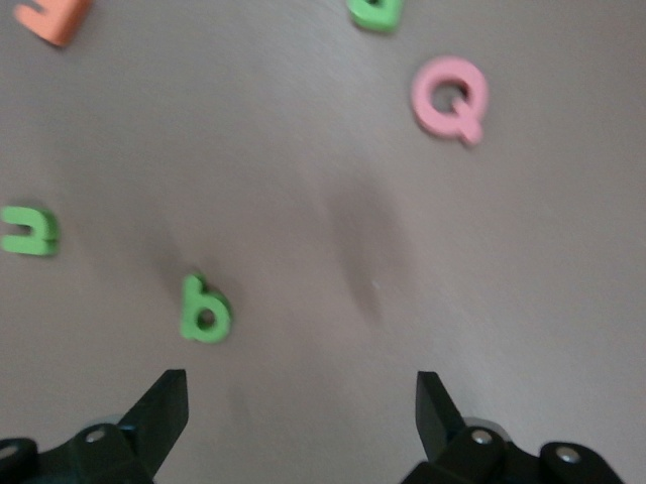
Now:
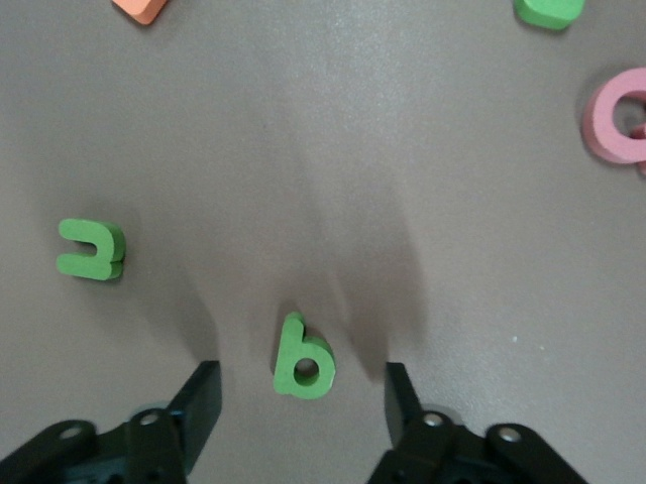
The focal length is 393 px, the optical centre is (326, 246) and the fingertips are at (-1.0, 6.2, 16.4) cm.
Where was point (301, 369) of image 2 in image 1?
[204, 318]
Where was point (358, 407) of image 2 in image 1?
[253, 349]
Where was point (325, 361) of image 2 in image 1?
[221, 310]
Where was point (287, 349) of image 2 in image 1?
[188, 301]
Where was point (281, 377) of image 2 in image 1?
[185, 324]
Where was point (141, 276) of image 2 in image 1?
[72, 251]
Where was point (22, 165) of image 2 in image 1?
out of view
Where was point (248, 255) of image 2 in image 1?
[156, 228]
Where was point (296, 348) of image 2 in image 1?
[196, 300]
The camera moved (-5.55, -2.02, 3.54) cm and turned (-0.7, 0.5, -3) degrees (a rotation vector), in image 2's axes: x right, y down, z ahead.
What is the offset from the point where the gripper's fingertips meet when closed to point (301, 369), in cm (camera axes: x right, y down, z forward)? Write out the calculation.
In image 1: (204, 318)
Lens distortion: small
With the camera's turn undone = (204, 318) rotated by (0.7, -0.5, 3) degrees = (197, 307)
Parallax in x = 197 - 301 = -104 px
Pixels from centre = 197 - 326 = -129 px
Depth = (focal length * move right - pixels from centre * move ahead) / parallax = (393 * (-5.55) - (-129) * 3.54) / (-104) = (-2181.15 - (-456.66)) / (-104) = -1724.49 / (-104) = 16.6 cm
Right of the camera = (x - centre x) * depth / focal length = (301 - 326) * 16.6 / 393 = -1.1 cm
Down from the camera = (y - centre y) * depth / focal length = (369 - 246) * 16.6 / 393 = 5.2 cm
From the fingertips = (right, down, depth) - fingertips = (-1.1, 5.2, 16.6) - (-1.0, 6.2, 16.4) = (-0.1, -1.0, 0.2) cm
Between the fingers? maybe
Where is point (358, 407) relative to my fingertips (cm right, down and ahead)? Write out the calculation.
In image 1: (253, 349)
Lens distortion: small
With the camera's turn undone = (253, 349) rotated by (0.7, -0.5, 3) degrees = (245, 340)
Parallax in x = 245 - 358 = -113 px
Pixels from centre = 245 - 326 = -81 px
Depth = (focal length * move right - pixels from centre * move ahead) / parallax = (393 * (-5.55) - (-81) * 3.54) / (-113) = (-2181.15 - (-286.74)) / (-113) = -1894.41 / (-113) = 16.8 cm
Right of the camera = (x - centre x) * depth / focal length = (358 - 326) * 16.8 / 393 = 1.4 cm
Down from the camera = (y - centre y) * depth / focal length = (407 - 246) * 16.8 / 393 = 6.9 cm
From the fingertips = (right, down, depth) - fingertips = (1.4, 6.9, 16.8) - (-1.0, 6.2, 16.4) = (2.4, 0.7, 0.4) cm
Between the fingers? maybe
